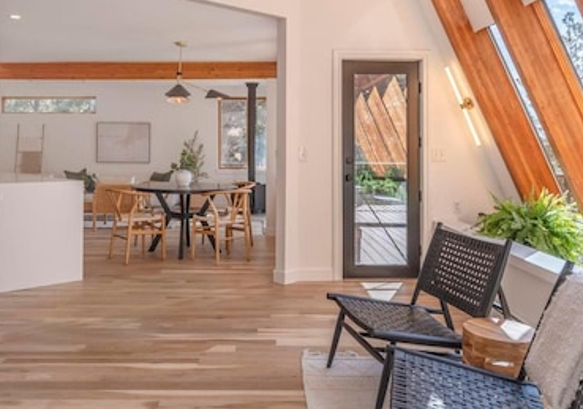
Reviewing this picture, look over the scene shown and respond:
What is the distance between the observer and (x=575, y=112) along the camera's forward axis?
3482 millimetres

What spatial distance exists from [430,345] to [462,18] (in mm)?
3124

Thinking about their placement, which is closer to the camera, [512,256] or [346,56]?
[512,256]

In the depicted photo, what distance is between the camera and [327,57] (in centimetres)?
497

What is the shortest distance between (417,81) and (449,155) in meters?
0.78

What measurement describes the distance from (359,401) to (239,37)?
5389 mm

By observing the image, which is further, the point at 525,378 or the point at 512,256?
the point at 512,256

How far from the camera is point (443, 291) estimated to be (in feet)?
9.91

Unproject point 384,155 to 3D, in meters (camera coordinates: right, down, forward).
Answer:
(0.90, -0.50, 5.21)

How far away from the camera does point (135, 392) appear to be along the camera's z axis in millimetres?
2599

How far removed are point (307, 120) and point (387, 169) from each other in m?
0.95

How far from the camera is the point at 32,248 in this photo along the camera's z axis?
14.5 feet

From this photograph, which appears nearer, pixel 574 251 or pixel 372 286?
pixel 574 251

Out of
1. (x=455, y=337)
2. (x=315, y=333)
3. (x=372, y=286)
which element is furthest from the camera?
(x=372, y=286)

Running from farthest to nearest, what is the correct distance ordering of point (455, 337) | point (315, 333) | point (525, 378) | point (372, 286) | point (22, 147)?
point (22, 147) > point (372, 286) > point (315, 333) > point (455, 337) > point (525, 378)

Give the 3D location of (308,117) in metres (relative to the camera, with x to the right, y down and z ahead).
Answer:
(0.15, -0.85, 5.00)

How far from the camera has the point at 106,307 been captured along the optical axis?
399 cm

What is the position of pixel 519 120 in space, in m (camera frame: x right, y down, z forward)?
(1.81, -0.69, 4.34)

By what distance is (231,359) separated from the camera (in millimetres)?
3076

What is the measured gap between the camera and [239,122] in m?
10.8

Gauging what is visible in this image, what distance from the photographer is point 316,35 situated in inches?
194

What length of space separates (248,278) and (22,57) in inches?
231

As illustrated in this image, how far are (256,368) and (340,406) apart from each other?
59cm
